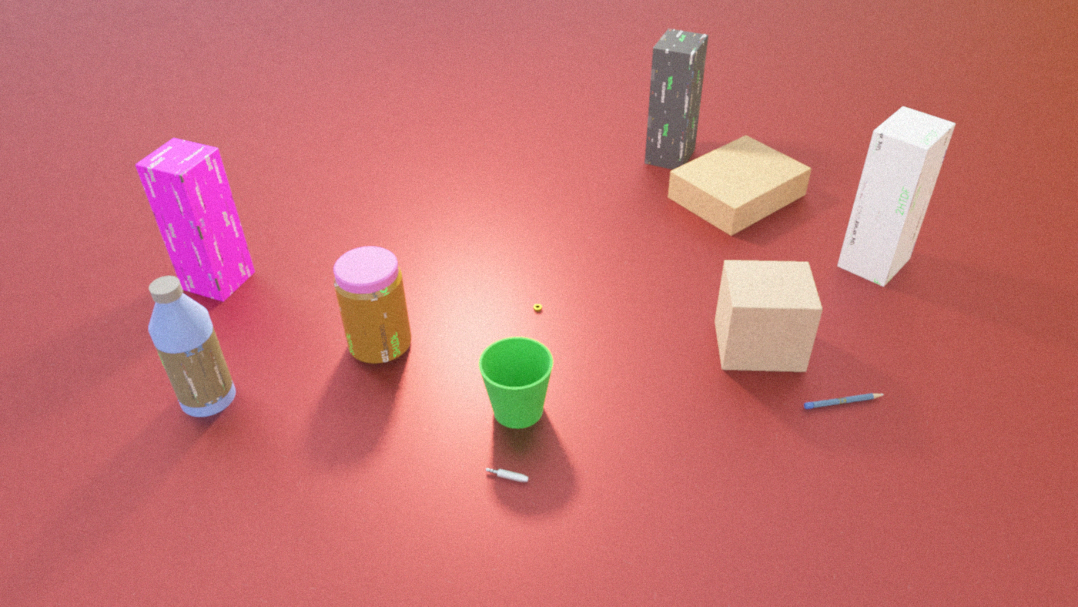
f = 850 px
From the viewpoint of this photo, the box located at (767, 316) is 95 cm away.
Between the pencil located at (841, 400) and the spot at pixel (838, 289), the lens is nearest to the pencil located at (841, 400).
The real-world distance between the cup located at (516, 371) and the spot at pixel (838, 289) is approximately 45 cm.
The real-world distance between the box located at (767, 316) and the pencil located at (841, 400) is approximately 13 cm.
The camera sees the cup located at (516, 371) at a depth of 97 cm.
